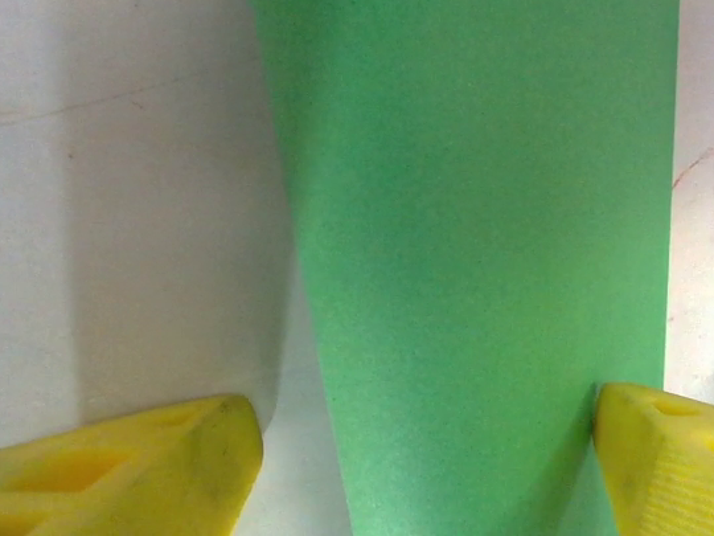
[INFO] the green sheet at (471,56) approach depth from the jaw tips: 0.02 metres.
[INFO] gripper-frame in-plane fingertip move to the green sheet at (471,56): Right 0.01 metres / up 0.06 metres.
